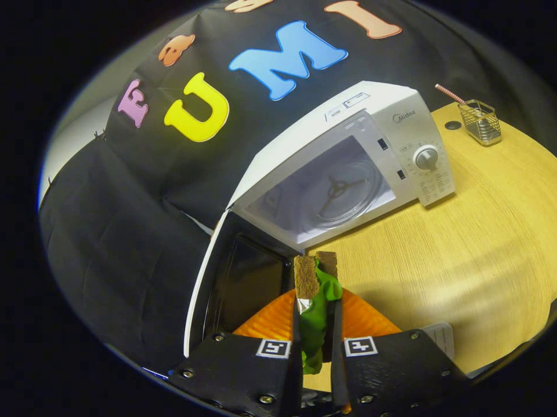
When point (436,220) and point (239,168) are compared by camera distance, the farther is point (239,168).
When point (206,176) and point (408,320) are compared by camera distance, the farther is point (206,176).
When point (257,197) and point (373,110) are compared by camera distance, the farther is point (257,197).
